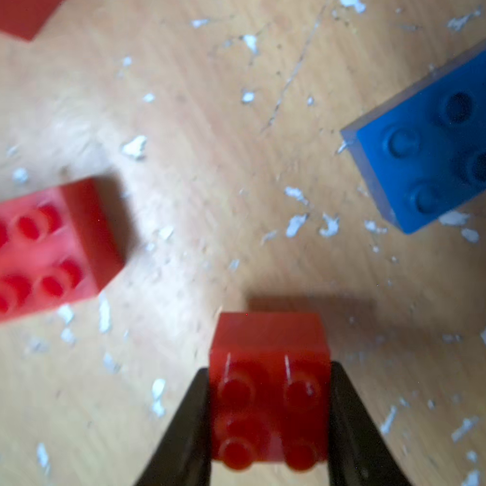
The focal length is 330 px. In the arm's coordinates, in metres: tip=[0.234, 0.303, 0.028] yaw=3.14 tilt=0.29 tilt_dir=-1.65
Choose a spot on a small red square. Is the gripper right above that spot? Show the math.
Small red square: at (270, 393)
Spot straight below the gripper: (259, 384)
Gap right in the picture ≈ 0.002 m
Gap up in the picture ≈ 0.007 m, after correcting for the viewing angle (in raw pixels, the point is below the landing spot)
Picture right, in the arm's axes = (cos(yaw), sin(yaw)) = (cos(3.14), sin(3.14)) = (-1.000, 0.002)
Picture up, in the arm's axes = (-sin(yaw), cos(yaw)) = (-0.002, -1.000)
Move = gap right · picture right + gap up · picture up = 0.002 · (-1.000, 0.002) + 0.007 · (-0.002, -1.000) = (-0.002, -0.007) m
New position = tip + move = (0.234, 0.303) + (-0.002, -0.007) = (0.232, 0.296) m
Distance to move = √((-0.002)² + (-0.007)²) = 0.007 m
Lined up (within 0.02 m)? 0.007 < 0.02, so yes
